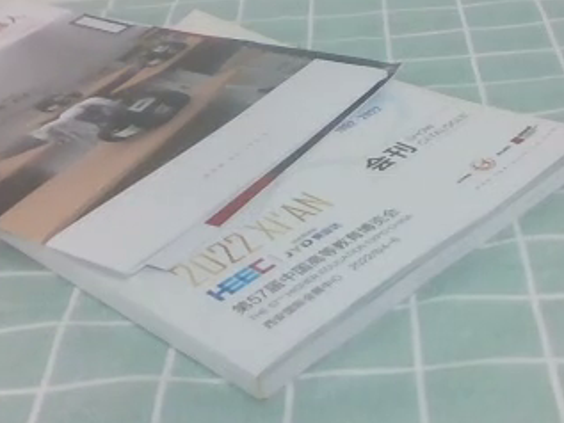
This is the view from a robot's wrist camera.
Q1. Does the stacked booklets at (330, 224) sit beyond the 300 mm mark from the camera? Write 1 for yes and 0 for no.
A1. 1

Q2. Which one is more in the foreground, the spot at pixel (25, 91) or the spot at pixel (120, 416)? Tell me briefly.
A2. the spot at pixel (120, 416)

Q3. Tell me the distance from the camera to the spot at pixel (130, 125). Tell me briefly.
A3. Looks like 571 mm.

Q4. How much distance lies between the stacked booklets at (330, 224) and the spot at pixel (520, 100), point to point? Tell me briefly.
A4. They're about 176 mm apart.

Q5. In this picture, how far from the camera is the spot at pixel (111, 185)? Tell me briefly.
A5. Depth: 514 mm.

